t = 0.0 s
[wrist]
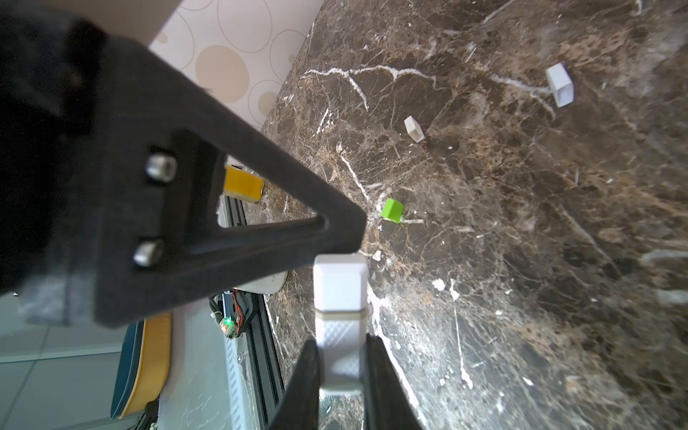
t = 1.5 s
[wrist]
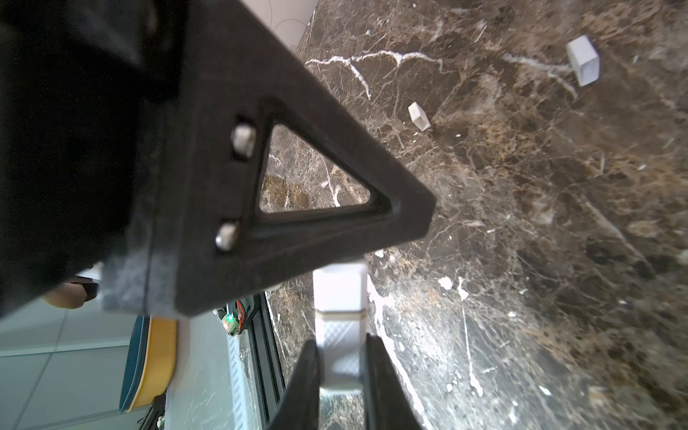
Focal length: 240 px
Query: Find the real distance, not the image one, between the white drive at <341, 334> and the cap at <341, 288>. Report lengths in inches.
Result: About 0.7 in, straight-line.
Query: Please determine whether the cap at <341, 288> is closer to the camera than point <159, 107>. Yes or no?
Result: no
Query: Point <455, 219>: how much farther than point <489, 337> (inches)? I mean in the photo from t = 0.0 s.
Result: The gap is 1.3 in.
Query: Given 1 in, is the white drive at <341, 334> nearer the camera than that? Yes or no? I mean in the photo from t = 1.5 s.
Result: no
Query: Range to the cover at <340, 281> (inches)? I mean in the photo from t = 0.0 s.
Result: The depth is 3.1 in.
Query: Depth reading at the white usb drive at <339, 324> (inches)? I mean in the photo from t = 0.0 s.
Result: Its depth is about 3.3 in.
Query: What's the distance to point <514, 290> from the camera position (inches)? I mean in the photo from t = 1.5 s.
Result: Point <514, 290> sits about 5.5 in away.
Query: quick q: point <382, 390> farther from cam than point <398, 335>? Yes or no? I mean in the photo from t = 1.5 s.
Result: no
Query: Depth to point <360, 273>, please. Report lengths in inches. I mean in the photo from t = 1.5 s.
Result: Somewhere near 3.1 in.
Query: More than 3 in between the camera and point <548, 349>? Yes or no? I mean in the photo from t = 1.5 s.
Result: yes
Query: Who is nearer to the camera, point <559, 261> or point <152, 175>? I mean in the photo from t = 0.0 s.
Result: Point <152, 175>.
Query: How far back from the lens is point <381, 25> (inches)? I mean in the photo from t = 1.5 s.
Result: 11.4 in or so.
